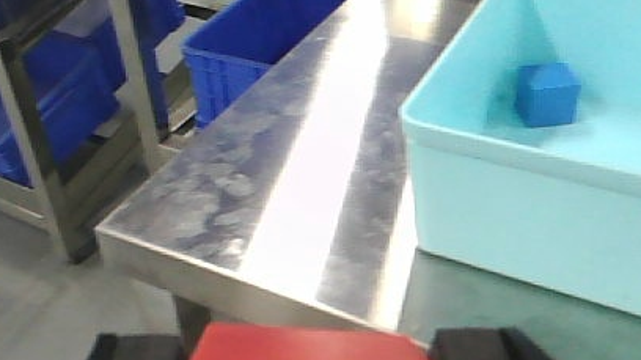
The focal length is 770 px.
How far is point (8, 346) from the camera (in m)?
1.44
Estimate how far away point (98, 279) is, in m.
1.57
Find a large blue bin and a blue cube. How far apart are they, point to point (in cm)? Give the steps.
Large blue bin: pixel (264, 24), depth ≈ 140.4 cm
Blue cube: pixel (547, 96), depth ≈ 56.7 cm
Gap across the image ≈ 32.6 cm
Depth gap = 140.4 − 56.7 = 83.7 cm
Distance = √(gap across the image² + depth gap²) = √(32.6² + 83.7²) = 89.8 cm
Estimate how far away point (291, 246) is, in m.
0.50
